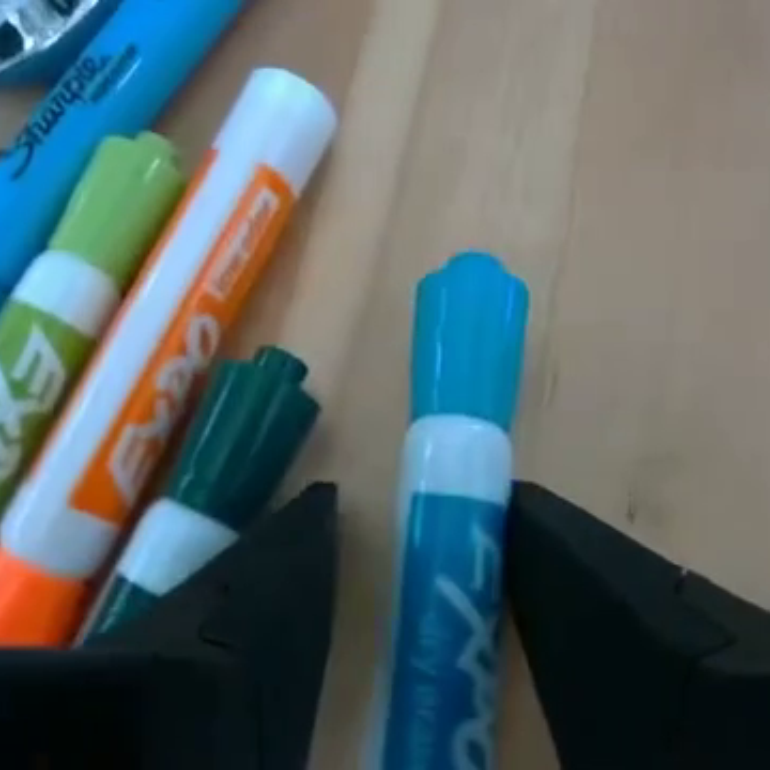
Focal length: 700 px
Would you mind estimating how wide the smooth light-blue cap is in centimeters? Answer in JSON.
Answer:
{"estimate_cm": 1.4}
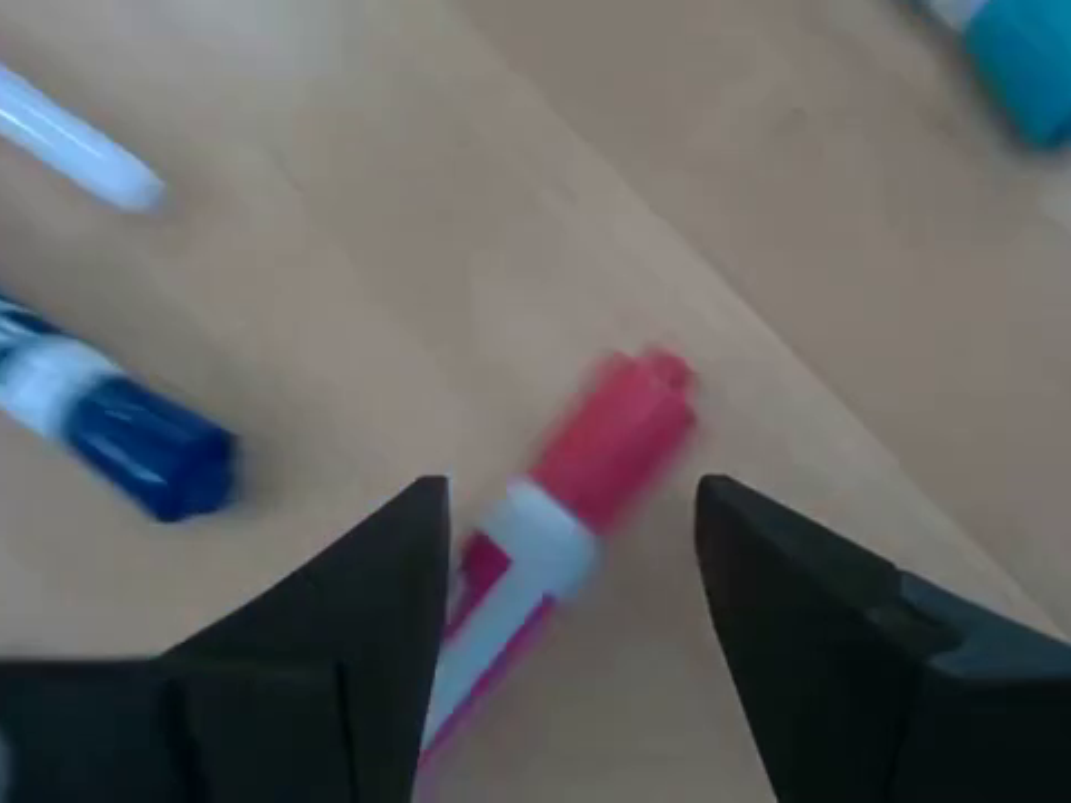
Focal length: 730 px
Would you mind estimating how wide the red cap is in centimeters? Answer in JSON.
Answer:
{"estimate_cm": 1.8}
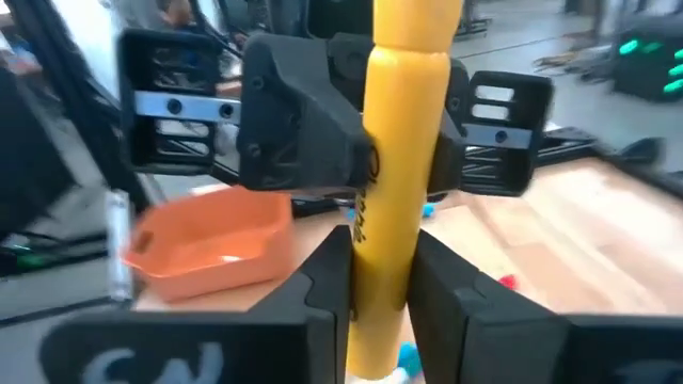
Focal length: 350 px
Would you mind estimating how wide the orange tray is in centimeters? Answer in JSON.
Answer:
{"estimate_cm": 20.2}
